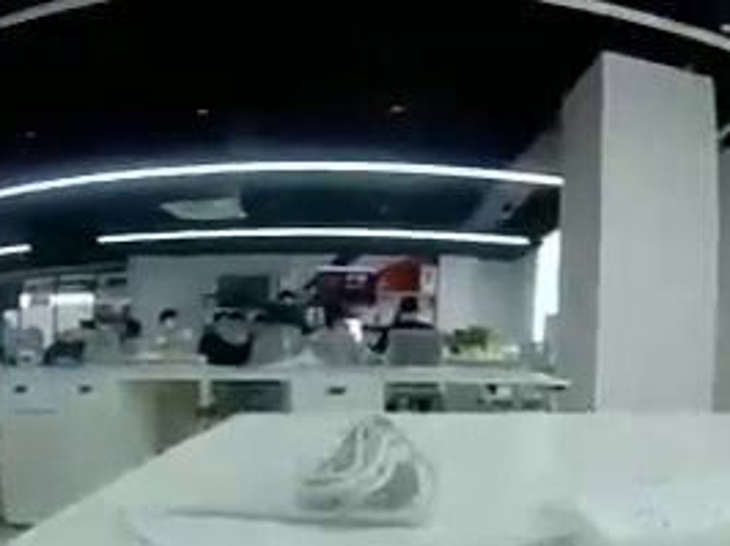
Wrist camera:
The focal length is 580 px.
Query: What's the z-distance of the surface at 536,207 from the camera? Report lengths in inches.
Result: Approx. 198.0in
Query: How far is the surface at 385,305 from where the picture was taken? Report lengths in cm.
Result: Approx. 506.9cm
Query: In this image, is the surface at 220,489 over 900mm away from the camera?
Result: No
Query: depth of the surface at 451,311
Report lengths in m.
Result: Approx. 5.088m
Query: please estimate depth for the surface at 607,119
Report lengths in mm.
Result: Approx. 2763mm
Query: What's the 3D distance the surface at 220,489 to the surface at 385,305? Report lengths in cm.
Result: Approx. 462.4cm
